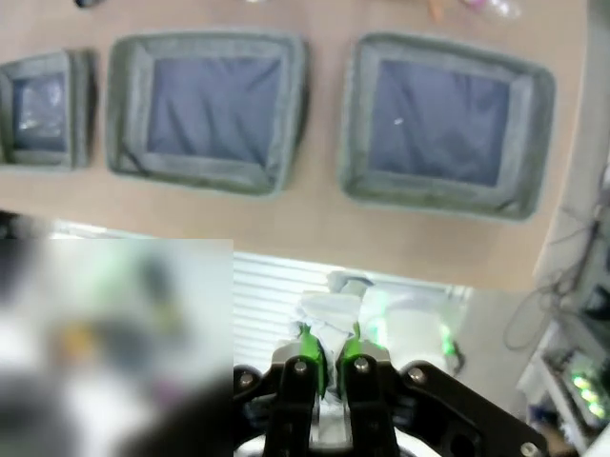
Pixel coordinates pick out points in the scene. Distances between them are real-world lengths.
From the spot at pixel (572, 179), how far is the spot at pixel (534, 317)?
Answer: Straight line: 736 mm.
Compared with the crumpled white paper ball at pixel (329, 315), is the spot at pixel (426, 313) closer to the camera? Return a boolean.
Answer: False
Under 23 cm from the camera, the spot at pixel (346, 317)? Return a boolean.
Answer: True
